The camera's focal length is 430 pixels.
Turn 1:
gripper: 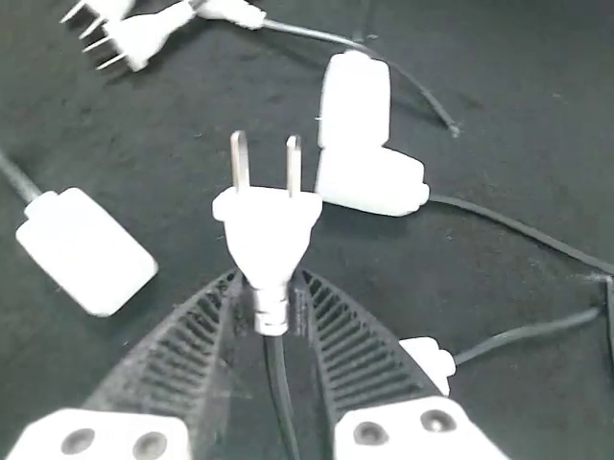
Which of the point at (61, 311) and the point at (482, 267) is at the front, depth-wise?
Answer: The point at (61, 311)
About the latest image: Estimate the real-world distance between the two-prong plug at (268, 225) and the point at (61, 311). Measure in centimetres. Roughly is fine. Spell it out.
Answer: Thirteen centimetres
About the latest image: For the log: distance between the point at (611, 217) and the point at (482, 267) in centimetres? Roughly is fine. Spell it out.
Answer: Ten centimetres
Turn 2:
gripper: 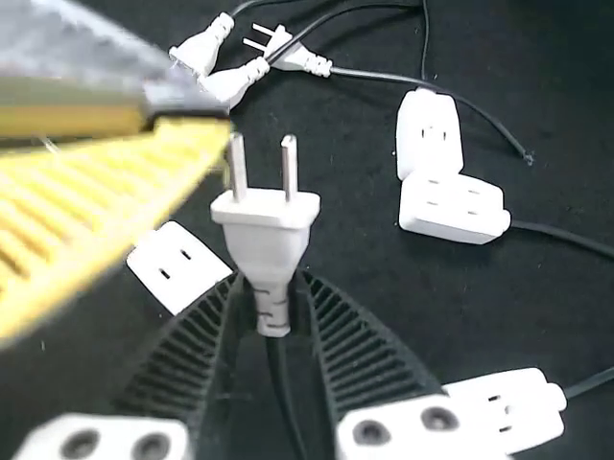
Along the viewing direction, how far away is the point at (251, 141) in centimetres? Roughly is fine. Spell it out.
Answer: Twenty-four centimetres
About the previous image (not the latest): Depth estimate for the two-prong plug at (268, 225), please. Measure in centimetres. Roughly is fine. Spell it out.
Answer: Ten centimetres
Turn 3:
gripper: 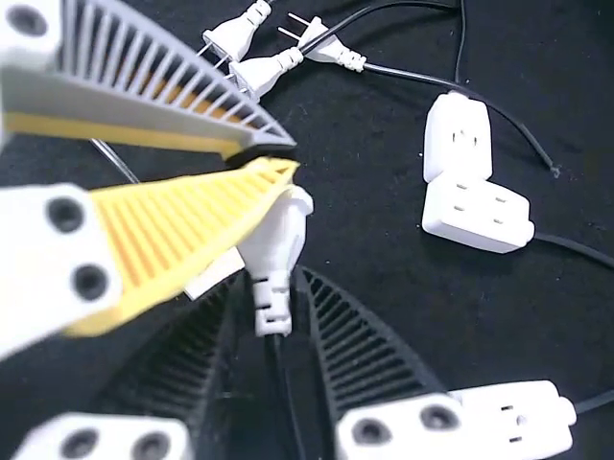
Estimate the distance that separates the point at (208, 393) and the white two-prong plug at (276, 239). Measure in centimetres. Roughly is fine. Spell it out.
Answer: Five centimetres
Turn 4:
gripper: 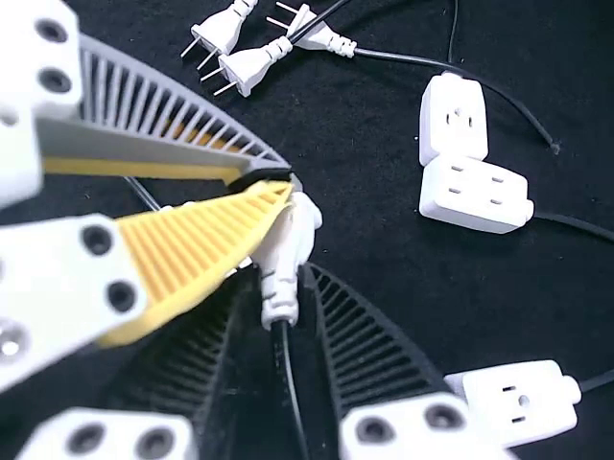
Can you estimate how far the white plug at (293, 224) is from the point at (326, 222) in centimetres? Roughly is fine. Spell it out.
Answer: Nine centimetres
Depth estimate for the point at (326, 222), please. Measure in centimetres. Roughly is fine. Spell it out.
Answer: Twenty-two centimetres
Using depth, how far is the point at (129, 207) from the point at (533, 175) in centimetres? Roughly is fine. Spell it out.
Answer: Twenty-two centimetres
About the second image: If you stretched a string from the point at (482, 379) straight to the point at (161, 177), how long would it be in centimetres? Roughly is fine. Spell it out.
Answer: Seventeen centimetres
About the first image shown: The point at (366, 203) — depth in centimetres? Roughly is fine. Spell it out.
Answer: Twenty-two centimetres
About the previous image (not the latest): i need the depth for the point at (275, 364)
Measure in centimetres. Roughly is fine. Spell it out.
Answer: Twelve centimetres
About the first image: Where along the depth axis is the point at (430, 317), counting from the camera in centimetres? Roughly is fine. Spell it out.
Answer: Twenty-three centimetres
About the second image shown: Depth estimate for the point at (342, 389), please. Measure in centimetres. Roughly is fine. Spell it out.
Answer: Nine centimetres
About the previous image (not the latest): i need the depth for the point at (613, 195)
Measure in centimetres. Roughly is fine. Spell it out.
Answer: Twenty-six centimetres
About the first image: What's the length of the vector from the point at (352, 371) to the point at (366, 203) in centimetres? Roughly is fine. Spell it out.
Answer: Fourteen centimetres
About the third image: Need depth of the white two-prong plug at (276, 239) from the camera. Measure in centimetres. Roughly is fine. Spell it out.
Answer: Thirteen centimetres
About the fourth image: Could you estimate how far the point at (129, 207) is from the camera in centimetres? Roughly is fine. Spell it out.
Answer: Twenty-one centimetres
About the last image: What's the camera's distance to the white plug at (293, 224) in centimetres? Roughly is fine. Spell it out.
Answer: Thirteen centimetres
